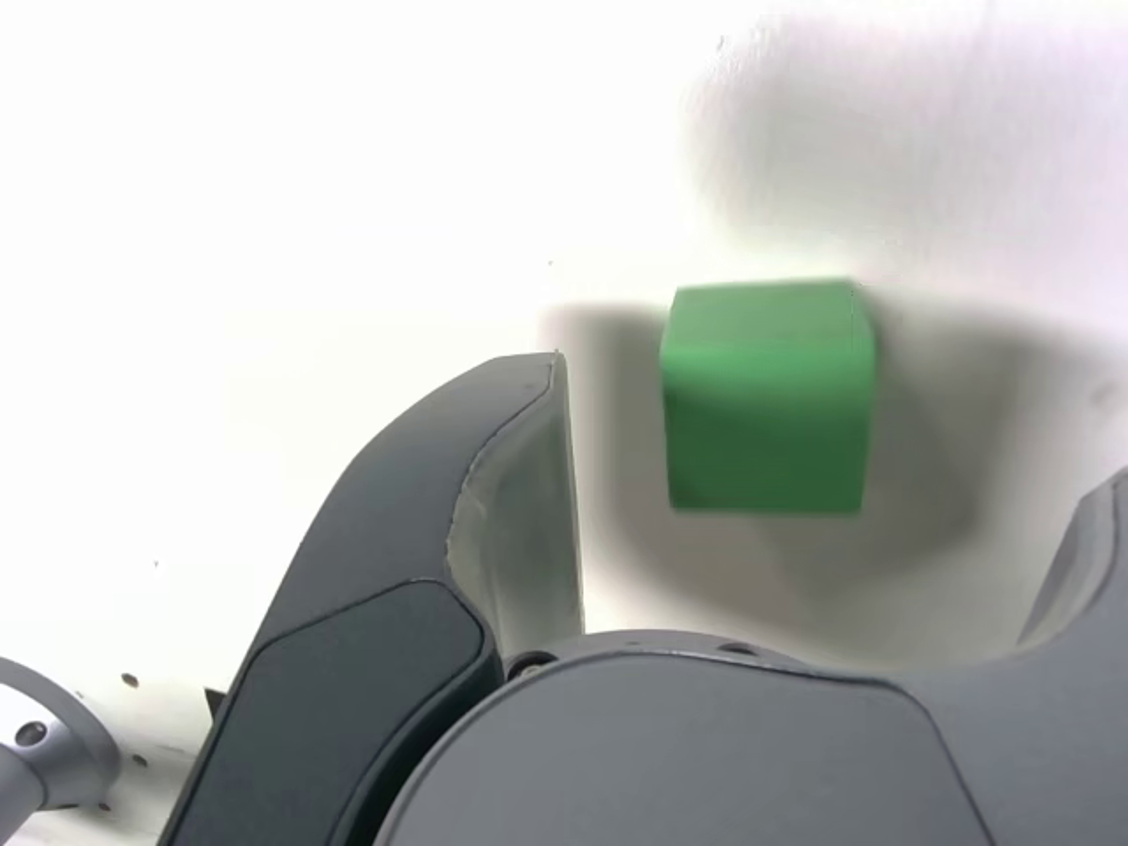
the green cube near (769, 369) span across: 3.9 cm
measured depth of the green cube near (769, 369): 13.1 cm
